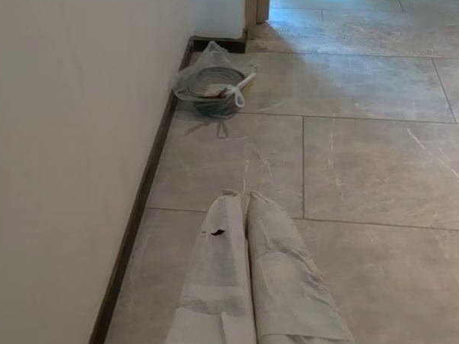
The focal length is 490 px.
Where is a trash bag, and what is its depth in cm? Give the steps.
Location: (211, 85)
Edge pixels: (197, 110), (230, 56)
Span in pixels = √((230 − 197)² + (110 − 56)²) = 63 px
Real span ≈ 17.9 cm
Distance from the camera = focal length × real span ÷ span in pixels = 490 × 17.9 ÷ 63 = 139.2 cm
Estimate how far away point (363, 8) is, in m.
1.861
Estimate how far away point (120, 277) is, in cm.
100.1
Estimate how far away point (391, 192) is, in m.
1.150
